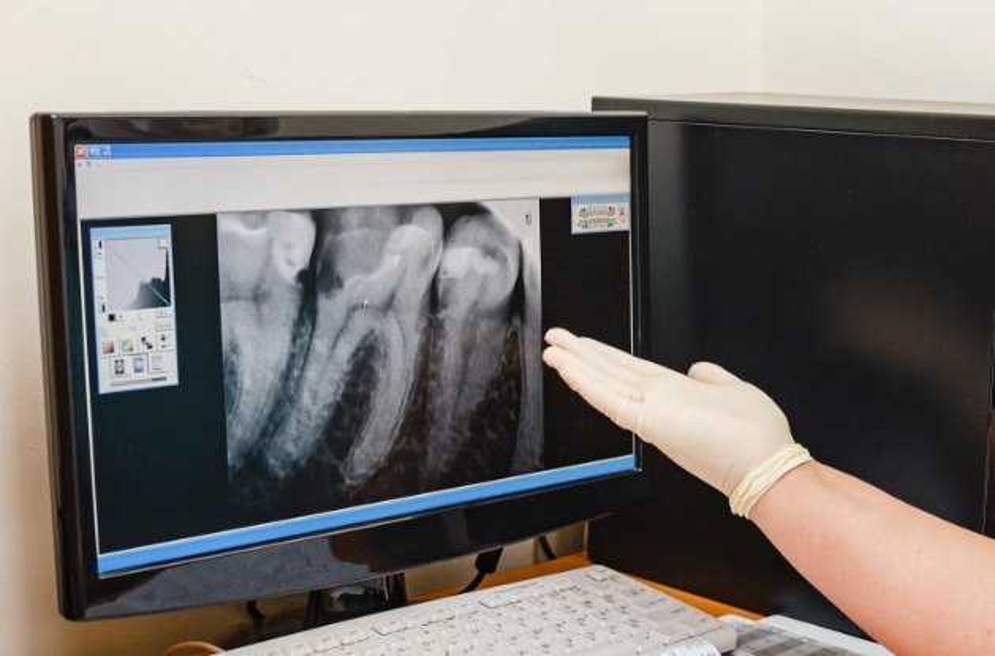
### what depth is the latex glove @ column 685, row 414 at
Around 1.346 metres

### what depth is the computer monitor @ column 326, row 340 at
Around 1.397 metres

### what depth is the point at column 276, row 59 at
Around 1.558 metres

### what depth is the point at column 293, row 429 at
Around 1.391 metres

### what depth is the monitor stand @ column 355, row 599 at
Around 1.486 metres

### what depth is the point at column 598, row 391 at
Around 1.375 metres

